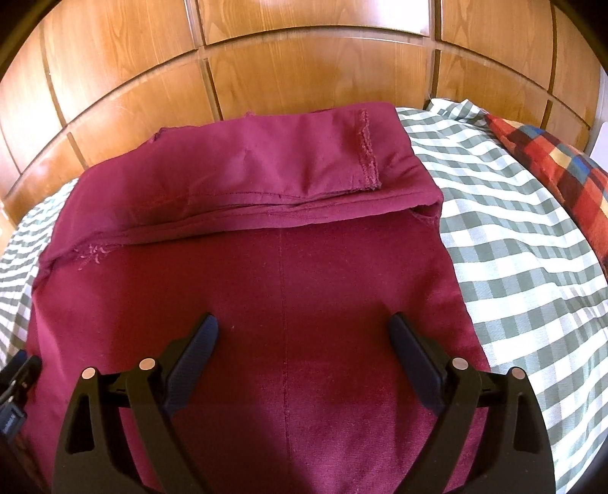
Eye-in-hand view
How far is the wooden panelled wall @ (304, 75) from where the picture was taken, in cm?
29.1
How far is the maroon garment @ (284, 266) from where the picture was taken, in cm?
12.9
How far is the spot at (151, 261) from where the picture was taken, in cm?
13.9
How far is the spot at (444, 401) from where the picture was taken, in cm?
5.7
